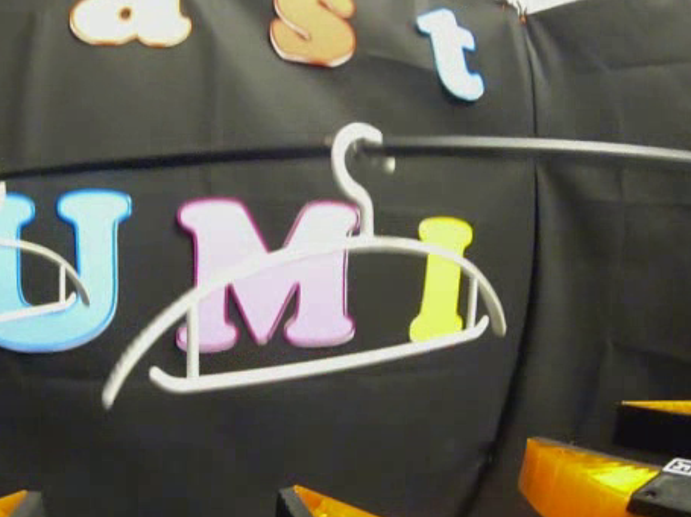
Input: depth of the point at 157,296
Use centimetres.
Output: 79.6
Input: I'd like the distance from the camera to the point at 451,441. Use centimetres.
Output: 114.2
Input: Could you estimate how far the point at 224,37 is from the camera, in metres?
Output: 0.859
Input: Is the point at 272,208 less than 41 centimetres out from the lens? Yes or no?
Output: no
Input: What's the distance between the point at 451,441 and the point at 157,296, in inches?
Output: 32.9
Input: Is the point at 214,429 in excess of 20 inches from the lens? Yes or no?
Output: yes
